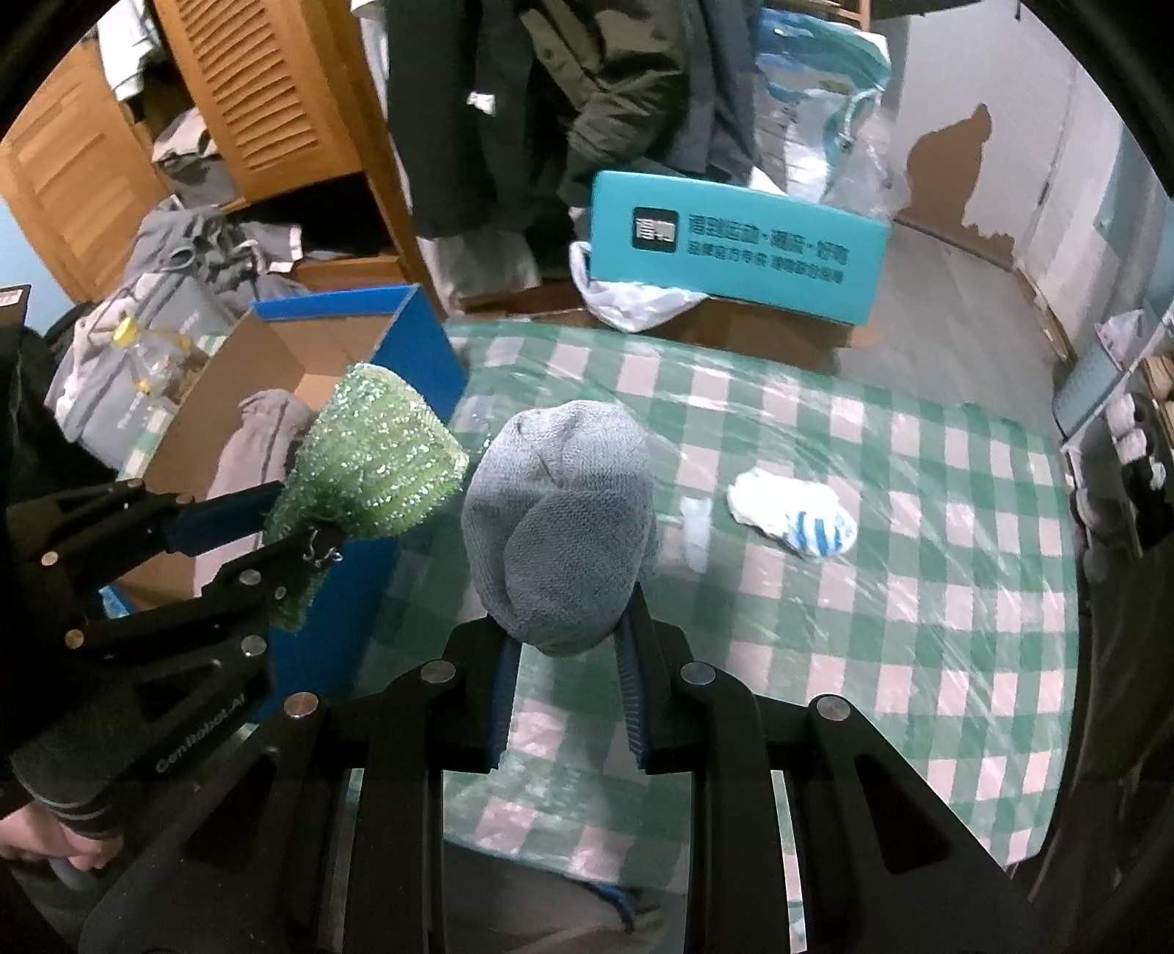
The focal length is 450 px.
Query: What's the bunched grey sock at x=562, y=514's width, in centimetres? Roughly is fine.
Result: 5 centimetres, roughly.
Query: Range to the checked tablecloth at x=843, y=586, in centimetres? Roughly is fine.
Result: Maybe 28 centimetres.
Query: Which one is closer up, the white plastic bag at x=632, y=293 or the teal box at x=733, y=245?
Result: The teal box is closer to the camera.
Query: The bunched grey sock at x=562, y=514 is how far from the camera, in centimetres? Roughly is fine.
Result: Looks like 10 centimetres.
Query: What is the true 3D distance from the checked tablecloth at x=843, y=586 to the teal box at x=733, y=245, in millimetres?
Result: Around 368 millimetres, point to point.
